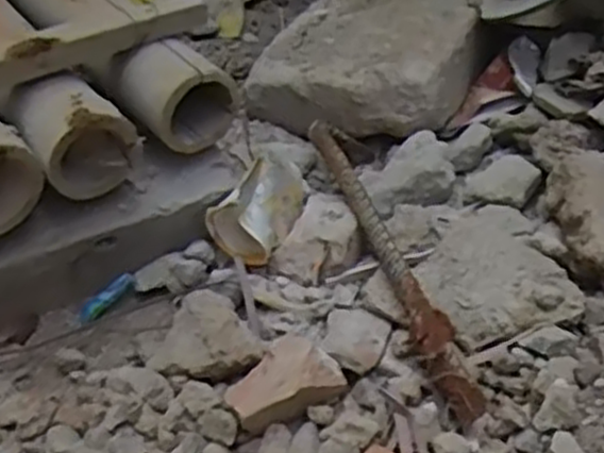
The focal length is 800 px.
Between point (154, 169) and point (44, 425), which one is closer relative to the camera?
point (44, 425)

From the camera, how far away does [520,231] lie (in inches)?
25.34

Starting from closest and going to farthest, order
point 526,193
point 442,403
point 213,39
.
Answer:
point 442,403 → point 526,193 → point 213,39

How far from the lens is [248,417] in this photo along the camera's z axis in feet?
1.788

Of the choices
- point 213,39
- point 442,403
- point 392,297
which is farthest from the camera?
point 213,39

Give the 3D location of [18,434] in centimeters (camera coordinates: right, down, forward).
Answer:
(-19.6, 14.4, 56.2)

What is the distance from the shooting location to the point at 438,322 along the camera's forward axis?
568mm

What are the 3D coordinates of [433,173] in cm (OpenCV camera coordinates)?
(11.3, -4.5, 68.6)

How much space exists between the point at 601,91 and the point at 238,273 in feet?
1.154

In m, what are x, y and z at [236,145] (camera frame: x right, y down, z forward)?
(-0.062, -0.078, 0.770)

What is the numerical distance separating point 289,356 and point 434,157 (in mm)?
229

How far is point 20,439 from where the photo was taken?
56.1 cm

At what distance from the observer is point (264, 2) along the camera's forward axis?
1.001m

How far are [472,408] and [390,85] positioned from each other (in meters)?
0.310

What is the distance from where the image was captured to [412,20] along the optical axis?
76.8 centimetres

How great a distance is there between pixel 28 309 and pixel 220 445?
210mm

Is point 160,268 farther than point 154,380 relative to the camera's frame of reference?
Yes

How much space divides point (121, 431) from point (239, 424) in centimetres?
8.9

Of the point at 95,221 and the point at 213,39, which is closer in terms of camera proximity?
the point at 95,221

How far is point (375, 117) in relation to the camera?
2.389ft

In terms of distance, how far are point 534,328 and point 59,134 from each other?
37.1cm

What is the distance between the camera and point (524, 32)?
30.50 inches

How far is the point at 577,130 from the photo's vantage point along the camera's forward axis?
67.6 cm
